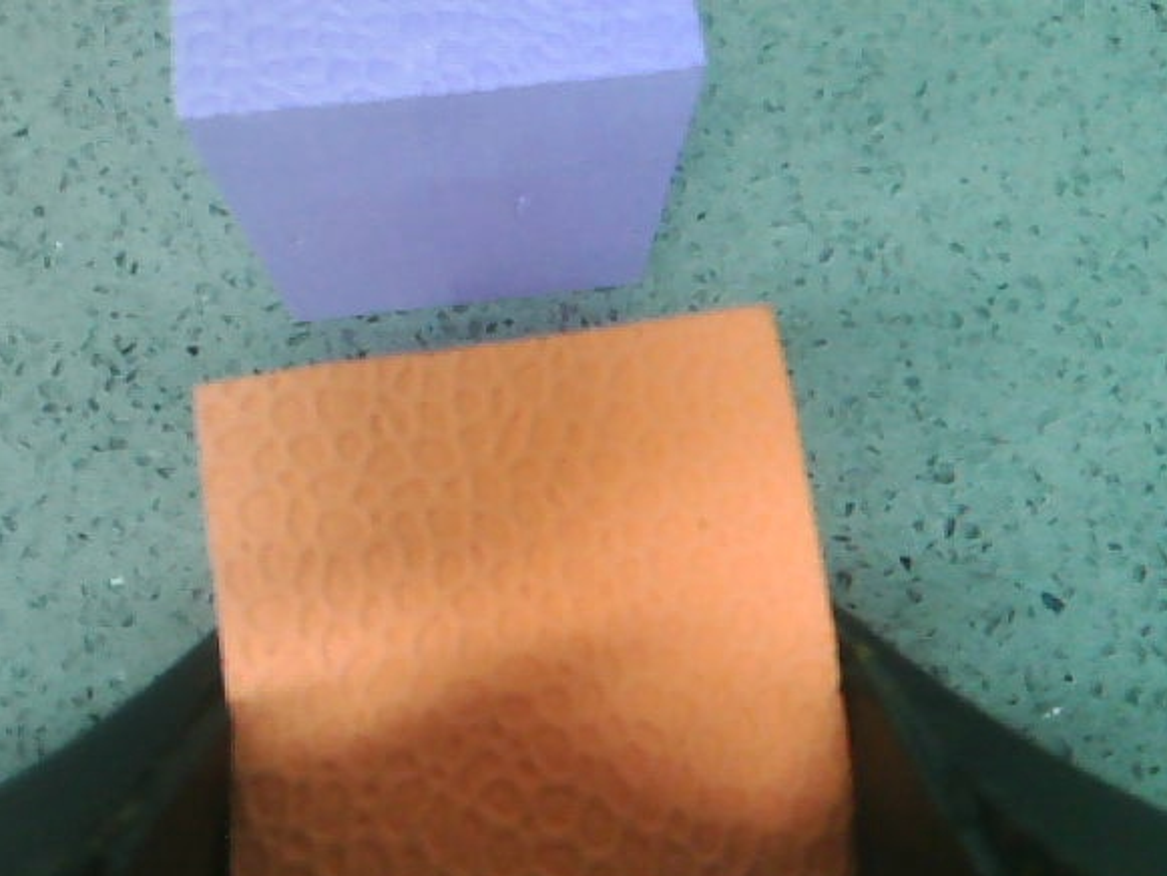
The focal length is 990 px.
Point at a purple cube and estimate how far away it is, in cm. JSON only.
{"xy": [406, 151], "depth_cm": 11.1}
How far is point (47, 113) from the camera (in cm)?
16.4
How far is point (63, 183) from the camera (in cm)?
16.0
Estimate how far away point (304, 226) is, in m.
0.125
